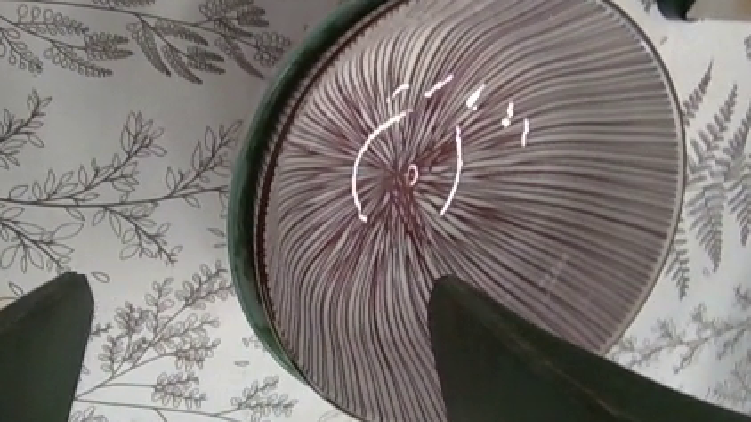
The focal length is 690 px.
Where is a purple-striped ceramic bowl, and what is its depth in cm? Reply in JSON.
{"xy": [486, 137], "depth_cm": 20.3}
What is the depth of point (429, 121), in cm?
20.0
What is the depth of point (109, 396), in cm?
22.2
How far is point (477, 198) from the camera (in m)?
0.21
